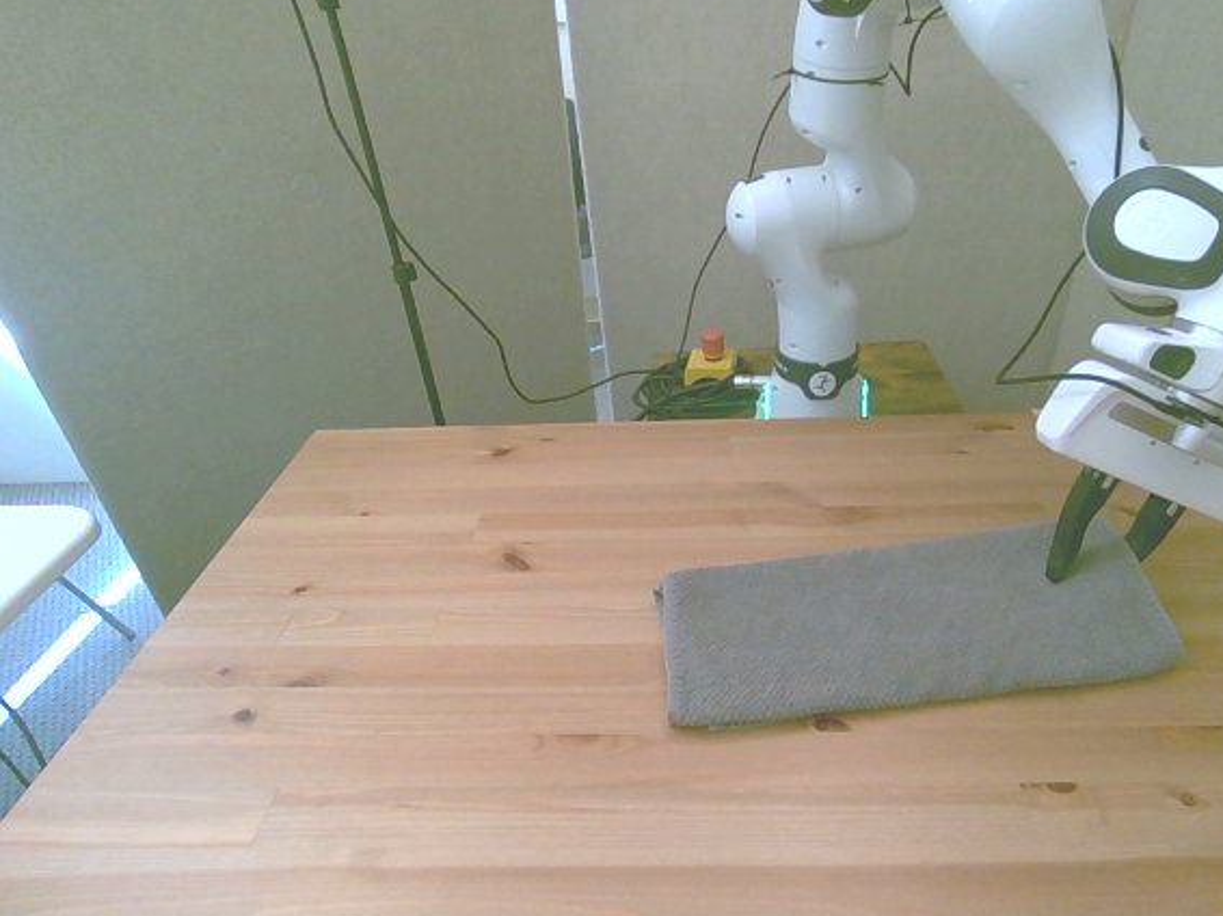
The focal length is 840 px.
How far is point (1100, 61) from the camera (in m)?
0.706
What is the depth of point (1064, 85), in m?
0.717
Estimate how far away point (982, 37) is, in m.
0.693
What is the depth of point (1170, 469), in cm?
65.1
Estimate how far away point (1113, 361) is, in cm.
62.4
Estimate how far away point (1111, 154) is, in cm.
73.5
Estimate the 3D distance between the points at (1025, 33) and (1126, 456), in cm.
34.8
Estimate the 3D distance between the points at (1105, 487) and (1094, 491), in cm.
0.9
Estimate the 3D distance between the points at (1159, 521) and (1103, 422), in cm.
11.2
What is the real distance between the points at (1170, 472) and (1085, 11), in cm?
37.0
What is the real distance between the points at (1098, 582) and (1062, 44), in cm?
44.2
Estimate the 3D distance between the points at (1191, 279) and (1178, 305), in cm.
3.5
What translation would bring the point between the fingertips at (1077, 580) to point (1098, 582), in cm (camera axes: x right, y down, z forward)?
2.3, 0.3, 1.0
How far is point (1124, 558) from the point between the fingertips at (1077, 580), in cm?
4.1
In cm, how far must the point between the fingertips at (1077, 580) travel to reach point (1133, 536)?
5.6
